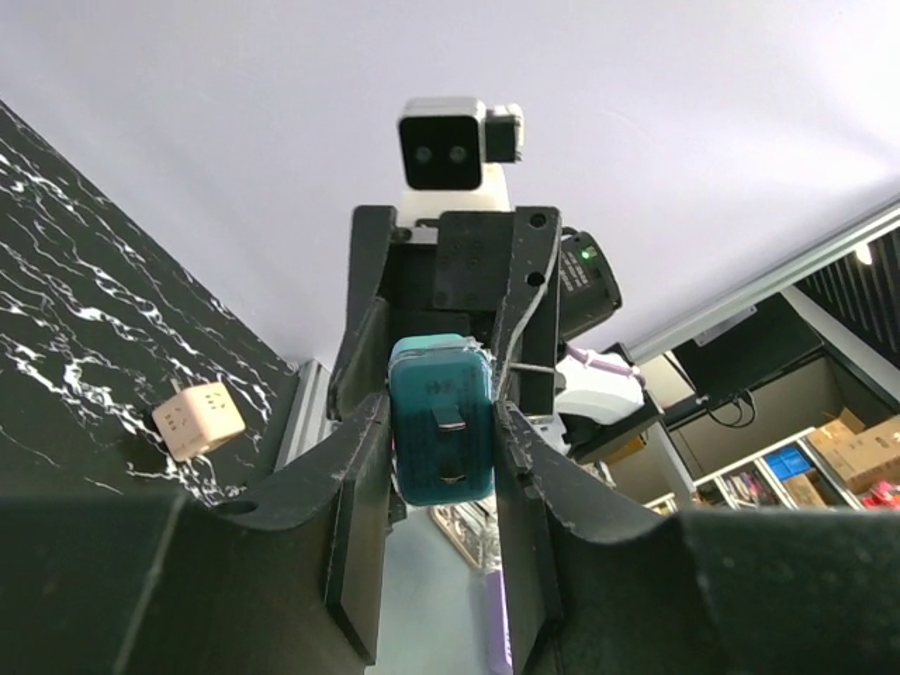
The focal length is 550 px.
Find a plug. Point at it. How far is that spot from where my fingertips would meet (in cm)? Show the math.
Where the fingertips would meet: at (445, 414), depth ≈ 14.9 cm
Plug: at (198, 421), depth ≈ 52.6 cm
Forward = object depth - fingertip depth = 52.6 - 14.9 = 37.7 cm
Right of the fingertips ≈ -24.2 cm
Down from the fingertips ≈ 5.6 cm
Distance = √(forward² + right² + down²) = √(37.7² + (-24.2)² + 5.6²) = 45.1 cm
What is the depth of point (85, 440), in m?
0.471
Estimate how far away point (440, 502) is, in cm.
14.4
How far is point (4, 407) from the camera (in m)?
0.429
